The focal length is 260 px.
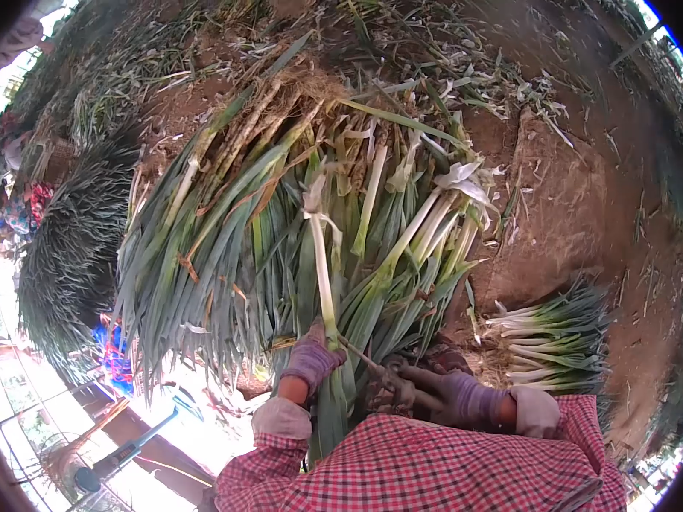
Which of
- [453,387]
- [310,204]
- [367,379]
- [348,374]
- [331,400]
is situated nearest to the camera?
[453,387]

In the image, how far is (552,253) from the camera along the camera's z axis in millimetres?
1183

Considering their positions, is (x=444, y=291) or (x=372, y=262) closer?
(x=372, y=262)

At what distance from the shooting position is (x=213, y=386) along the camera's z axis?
4.235 ft

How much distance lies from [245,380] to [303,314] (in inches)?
38.32

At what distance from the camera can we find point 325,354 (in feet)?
1.249

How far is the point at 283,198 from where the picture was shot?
0.667m

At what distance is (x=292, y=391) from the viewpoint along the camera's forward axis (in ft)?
1.070

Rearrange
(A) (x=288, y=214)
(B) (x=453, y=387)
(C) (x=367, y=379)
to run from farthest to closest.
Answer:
1. (A) (x=288, y=214)
2. (C) (x=367, y=379)
3. (B) (x=453, y=387)

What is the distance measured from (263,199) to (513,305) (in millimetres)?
1291

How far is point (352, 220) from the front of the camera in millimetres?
667

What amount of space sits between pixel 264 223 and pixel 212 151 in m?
0.237

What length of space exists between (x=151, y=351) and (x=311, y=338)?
1.824 ft

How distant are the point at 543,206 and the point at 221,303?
5.439ft

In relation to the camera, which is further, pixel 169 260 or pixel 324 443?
pixel 169 260

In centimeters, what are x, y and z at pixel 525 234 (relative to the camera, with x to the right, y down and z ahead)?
(102.3, -12.7, 119.2)

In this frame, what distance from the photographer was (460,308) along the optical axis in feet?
4.013

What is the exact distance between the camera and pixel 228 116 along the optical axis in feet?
1.726

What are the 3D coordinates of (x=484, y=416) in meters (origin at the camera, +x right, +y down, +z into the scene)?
(0.198, 0.219, 0.271)

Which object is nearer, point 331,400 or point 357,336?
point 331,400

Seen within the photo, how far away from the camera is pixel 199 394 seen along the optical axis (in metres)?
1.279

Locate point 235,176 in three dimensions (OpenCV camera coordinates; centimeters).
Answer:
(-25.1, -19.1, 56.9)

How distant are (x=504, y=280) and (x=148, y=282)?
1508 mm
